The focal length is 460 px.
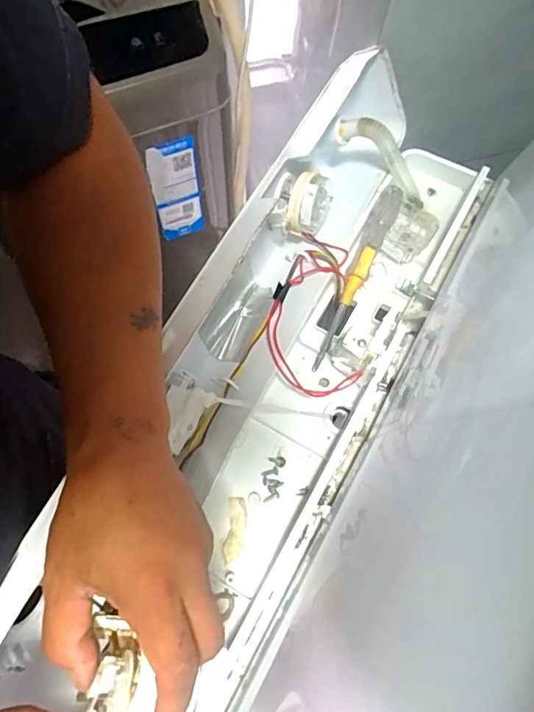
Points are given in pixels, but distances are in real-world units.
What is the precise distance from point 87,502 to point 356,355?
0.786ft

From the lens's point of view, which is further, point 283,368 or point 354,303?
point 354,303

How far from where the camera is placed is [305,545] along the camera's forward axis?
0.357 m

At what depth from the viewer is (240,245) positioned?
36.8cm

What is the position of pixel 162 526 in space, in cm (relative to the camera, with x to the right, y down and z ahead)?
(-5.4, 8.9, 24.2)

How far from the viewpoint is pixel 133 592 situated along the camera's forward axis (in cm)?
22.5

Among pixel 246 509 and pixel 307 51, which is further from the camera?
pixel 307 51

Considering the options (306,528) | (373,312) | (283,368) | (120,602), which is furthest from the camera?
(373,312)

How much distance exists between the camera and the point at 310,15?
101.4 centimetres

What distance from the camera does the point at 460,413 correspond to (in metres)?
0.406

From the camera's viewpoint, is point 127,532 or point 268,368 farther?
point 268,368

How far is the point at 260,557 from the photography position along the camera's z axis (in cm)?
38.1

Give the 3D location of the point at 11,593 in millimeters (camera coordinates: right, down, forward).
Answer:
(-156, 145, 283)

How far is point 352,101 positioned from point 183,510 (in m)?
0.453

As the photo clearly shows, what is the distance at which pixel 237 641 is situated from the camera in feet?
1.107

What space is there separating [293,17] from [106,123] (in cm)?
110.5

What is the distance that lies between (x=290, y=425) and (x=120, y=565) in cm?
21.3

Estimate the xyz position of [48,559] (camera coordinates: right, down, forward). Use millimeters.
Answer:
(-115, 107, 244)

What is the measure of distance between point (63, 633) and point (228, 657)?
141 mm

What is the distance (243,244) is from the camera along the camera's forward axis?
1.206ft

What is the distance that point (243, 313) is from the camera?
0.466m

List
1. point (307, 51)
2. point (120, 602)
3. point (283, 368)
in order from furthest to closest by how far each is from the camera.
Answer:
1. point (307, 51)
2. point (283, 368)
3. point (120, 602)

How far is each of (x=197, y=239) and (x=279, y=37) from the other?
0.608m
